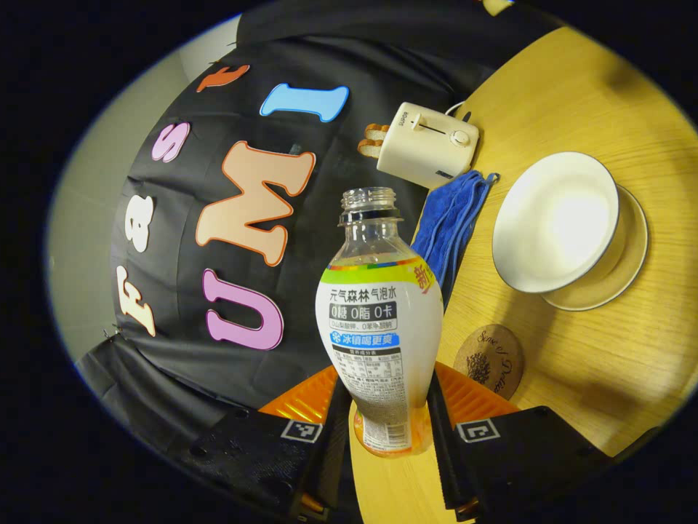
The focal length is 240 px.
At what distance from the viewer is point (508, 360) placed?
0.130 m

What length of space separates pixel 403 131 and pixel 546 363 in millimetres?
377

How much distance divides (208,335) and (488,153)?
93.4 centimetres

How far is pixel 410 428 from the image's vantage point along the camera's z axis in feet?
0.309

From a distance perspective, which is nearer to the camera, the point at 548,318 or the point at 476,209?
the point at 548,318

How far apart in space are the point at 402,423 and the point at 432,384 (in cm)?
3.1

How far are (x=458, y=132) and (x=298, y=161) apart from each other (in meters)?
0.484

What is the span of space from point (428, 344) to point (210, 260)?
0.749m

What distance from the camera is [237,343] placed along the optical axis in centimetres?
65.5

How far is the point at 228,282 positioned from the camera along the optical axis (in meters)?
0.658

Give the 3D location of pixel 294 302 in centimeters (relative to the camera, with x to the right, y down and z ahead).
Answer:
(-16.3, 13.1, 65.8)

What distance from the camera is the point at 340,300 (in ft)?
0.280

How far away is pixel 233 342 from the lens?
65.2 centimetres

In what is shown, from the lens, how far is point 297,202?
0.639 m

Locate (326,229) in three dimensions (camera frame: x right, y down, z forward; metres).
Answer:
(-0.066, -0.102, 0.645)

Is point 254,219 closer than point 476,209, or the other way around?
point 476,209

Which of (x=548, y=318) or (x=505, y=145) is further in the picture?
(x=505, y=145)

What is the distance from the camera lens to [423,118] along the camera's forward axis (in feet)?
0.961

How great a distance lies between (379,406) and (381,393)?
0.042 ft

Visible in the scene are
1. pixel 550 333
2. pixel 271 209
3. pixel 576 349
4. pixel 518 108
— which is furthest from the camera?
pixel 271 209

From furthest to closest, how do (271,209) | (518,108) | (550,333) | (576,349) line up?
(271,209) > (518,108) > (550,333) > (576,349)

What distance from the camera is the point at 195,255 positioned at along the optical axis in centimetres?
65.4

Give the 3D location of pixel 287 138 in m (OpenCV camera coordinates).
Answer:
(-0.214, -0.440, 0.629)
